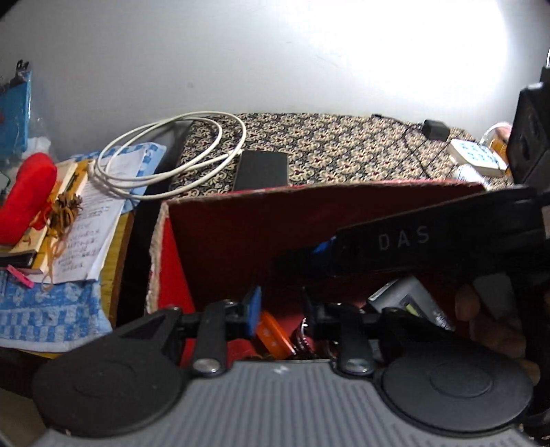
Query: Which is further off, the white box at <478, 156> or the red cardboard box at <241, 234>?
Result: The white box, it's more distant.
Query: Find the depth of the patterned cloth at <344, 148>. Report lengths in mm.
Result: Roughly 430 mm from the viewpoint.
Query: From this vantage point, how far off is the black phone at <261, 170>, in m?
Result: 0.350 m, roughly.
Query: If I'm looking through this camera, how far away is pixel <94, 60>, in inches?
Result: Depth: 12.6 in.
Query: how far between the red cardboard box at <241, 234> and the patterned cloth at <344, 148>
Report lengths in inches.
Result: I'd say 12.8 in.
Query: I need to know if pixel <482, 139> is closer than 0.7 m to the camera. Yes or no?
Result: Yes
